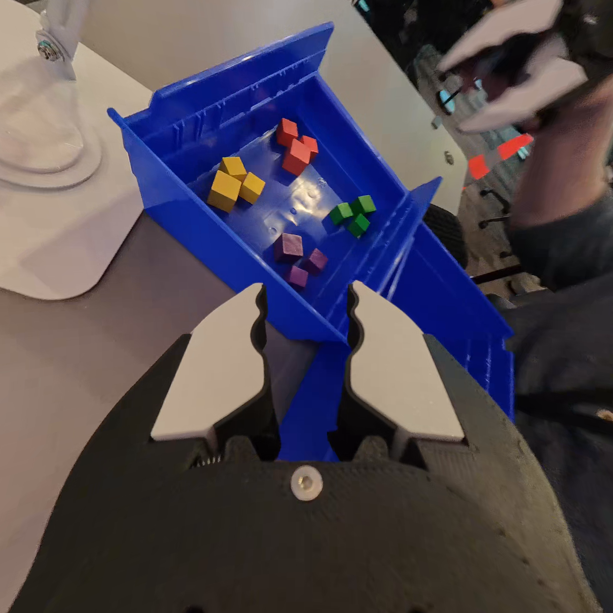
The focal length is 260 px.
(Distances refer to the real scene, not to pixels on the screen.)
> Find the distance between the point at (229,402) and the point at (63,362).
19.9 cm.
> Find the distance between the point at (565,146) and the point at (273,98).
33.9 cm.
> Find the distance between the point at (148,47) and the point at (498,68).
35.3 cm.
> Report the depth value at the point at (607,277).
32.4 cm.
